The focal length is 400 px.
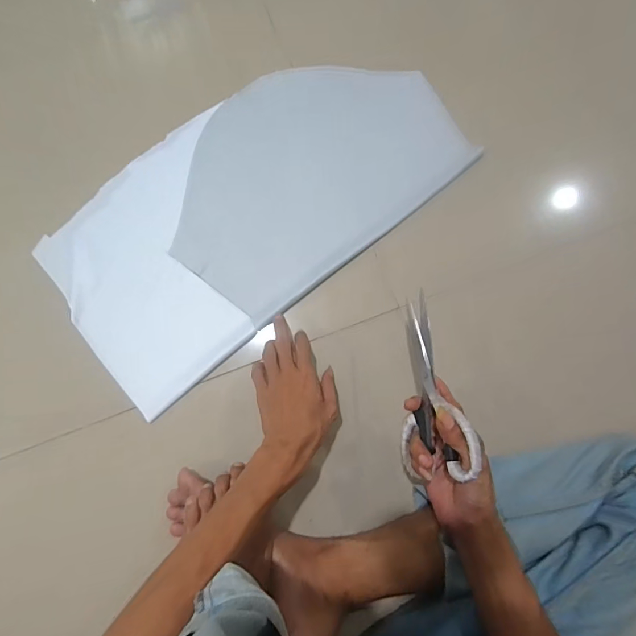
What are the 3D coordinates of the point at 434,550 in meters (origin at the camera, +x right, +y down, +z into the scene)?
(0.127, 0.253, 0.436)

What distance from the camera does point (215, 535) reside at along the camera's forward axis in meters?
0.343

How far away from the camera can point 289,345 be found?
1.584 ft

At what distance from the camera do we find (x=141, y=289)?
1.766 ft

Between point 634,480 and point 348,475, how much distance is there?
11.66 inches

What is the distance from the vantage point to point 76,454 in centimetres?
49.3

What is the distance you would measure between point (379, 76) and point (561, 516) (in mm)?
618

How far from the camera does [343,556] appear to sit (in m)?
0.438

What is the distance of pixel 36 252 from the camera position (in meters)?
0.548

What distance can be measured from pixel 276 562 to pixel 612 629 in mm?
320

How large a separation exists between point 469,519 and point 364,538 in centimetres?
12.2

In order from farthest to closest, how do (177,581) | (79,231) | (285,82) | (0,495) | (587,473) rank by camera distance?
1. (285,82)
2. (79,231)
3. (0,495)
4. (587,473)
5. (177,581)

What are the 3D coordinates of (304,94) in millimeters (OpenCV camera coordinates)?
(-20, -340, 607)

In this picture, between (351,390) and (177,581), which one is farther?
(351,390)

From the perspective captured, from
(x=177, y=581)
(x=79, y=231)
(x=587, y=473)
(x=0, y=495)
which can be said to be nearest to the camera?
(x=177, y=581)

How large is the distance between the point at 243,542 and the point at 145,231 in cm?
41.9

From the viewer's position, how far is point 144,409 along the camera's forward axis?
1.665 feet

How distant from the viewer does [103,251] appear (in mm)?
550

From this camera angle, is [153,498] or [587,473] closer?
[587,473]

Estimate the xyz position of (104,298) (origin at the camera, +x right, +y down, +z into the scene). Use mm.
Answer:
(-284, -26, 534)

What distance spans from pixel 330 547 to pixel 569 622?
9.29 inches

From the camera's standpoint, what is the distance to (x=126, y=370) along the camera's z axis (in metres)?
0.517

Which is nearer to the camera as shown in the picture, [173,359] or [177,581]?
[177,581]
